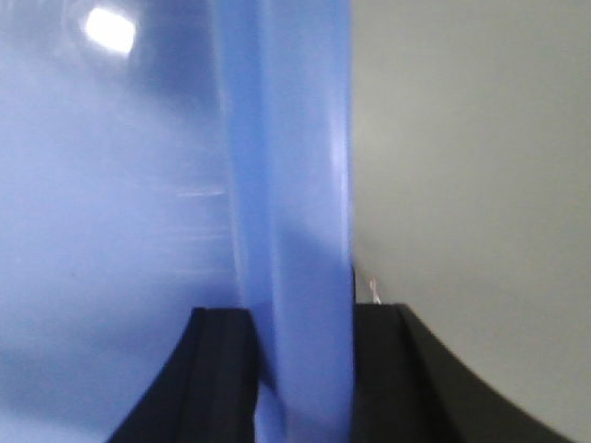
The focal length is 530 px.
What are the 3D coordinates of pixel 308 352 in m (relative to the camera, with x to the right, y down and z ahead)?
(0.002, 0.023, 0.095)

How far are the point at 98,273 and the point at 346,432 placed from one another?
0.265 feet

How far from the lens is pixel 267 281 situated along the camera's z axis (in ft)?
0.350

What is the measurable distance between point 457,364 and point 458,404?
12mm

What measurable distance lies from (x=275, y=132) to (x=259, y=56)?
0.090 feet

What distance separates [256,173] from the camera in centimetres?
14.0

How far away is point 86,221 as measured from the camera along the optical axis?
14.0 cm

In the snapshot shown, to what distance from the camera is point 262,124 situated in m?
0.112

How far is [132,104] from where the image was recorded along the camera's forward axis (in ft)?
0.428

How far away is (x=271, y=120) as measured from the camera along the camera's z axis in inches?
3.58

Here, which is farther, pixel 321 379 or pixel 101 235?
pixel 101 235

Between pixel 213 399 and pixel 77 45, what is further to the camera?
pixel 77 45

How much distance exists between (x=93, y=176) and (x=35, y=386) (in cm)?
6.5

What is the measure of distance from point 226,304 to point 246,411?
0.229 ft

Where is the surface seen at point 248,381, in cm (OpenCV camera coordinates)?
(-0.8, 2.7, 9.1)

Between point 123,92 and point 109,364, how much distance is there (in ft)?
0.254

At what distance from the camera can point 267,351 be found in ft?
0.337

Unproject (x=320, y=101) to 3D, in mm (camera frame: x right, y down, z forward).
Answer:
(4, -20, 88)

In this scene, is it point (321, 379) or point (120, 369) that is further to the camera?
point (120, 369)

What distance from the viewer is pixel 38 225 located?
141 millimetres

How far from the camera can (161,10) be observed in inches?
4.93
